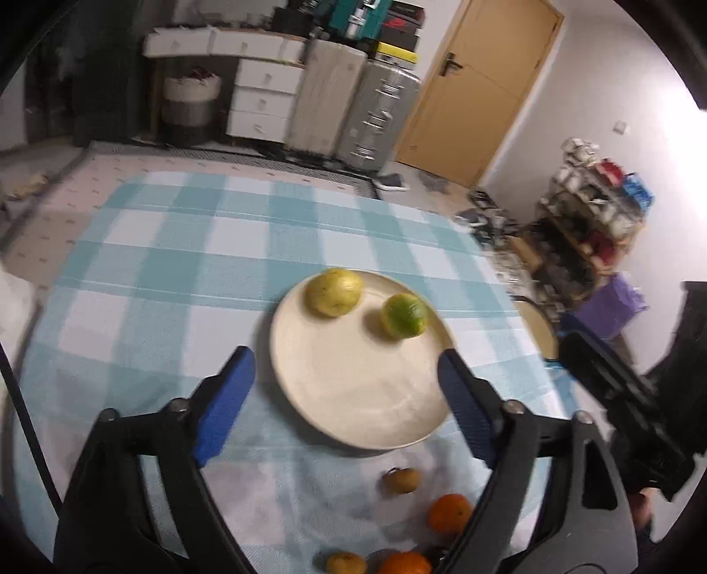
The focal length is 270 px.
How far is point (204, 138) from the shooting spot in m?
1.327

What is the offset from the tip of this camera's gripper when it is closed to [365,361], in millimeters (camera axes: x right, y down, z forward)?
(19, 50, 132)

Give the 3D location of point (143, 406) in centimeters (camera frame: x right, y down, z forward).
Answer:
(-16.8, 10.7, 15.9)

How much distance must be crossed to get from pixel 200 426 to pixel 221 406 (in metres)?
0.015

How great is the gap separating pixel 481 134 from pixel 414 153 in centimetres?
66.3

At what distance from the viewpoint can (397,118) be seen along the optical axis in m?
1.355

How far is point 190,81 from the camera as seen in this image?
38.68 inches

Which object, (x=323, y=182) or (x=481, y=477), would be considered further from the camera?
(x=323, y=182)

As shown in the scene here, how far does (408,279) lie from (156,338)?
321mm

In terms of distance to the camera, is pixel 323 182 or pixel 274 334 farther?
pixel 323 182

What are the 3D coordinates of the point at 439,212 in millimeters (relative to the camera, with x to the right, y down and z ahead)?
(602, -417, 1663)

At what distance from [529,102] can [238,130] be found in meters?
2.372

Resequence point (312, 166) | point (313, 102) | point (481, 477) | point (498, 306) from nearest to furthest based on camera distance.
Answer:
point (481, 477) → point (498, 306) → point (313, 102) → point (312, 166)

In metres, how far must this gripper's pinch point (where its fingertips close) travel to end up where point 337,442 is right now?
0.128

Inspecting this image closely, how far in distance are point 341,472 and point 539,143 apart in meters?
2.521

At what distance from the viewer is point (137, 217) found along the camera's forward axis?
286 millimetres

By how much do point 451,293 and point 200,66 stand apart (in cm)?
192.2

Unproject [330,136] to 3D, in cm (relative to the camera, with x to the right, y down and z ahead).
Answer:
(-9.2, -81.6, 143.2)

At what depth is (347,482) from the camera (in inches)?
6.97

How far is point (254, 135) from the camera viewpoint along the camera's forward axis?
1.364 metres

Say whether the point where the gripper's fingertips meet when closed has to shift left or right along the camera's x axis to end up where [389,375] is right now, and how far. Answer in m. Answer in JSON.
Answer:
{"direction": "right", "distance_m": 0.043}

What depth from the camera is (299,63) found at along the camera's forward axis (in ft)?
3.632

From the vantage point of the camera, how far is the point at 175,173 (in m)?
0.373

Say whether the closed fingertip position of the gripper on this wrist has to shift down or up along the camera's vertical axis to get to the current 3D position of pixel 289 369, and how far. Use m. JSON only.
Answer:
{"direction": "down", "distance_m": 0.046}

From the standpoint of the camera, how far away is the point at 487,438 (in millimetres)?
65

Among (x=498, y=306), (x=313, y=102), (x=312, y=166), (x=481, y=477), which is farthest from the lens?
(x=312, y=166)

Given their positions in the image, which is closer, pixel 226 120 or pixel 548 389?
pixel 548 389
